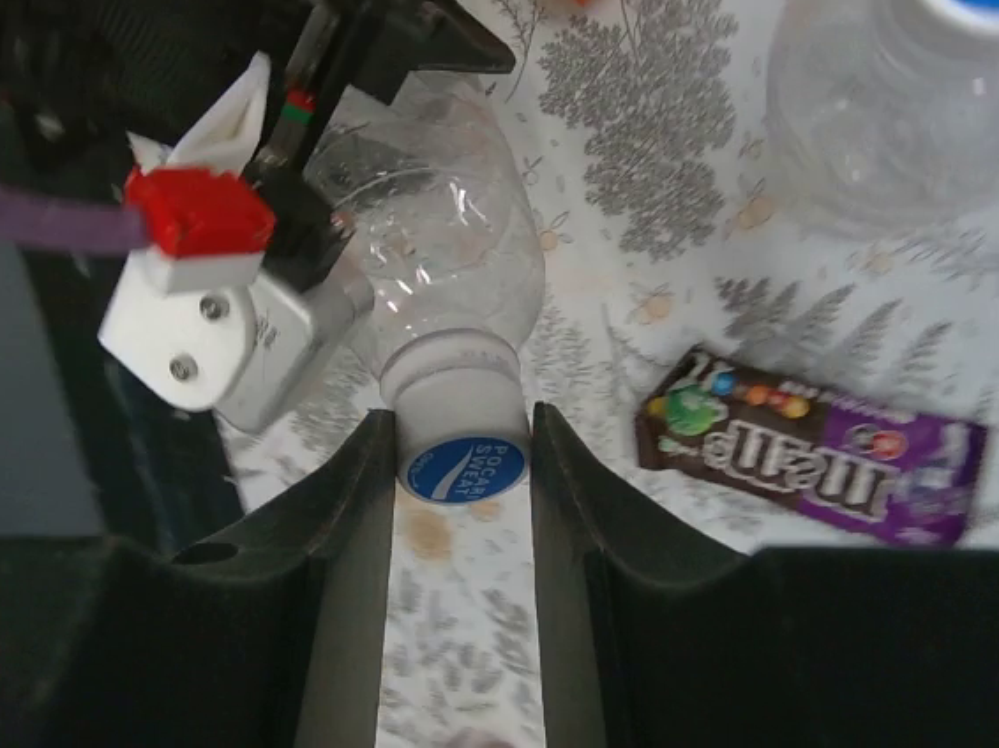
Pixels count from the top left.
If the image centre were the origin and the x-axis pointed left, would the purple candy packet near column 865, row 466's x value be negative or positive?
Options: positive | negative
negative
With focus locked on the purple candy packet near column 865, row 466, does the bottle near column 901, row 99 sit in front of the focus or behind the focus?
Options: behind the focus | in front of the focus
in front of the focus
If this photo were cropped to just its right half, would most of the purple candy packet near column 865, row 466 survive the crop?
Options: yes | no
yes
